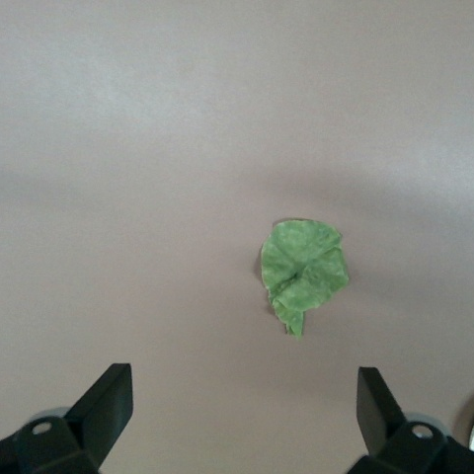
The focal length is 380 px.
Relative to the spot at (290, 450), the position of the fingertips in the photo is higher.
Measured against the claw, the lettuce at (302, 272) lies right.
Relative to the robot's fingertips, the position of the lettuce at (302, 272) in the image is higher.
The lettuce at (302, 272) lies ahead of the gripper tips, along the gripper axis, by 0.30m.
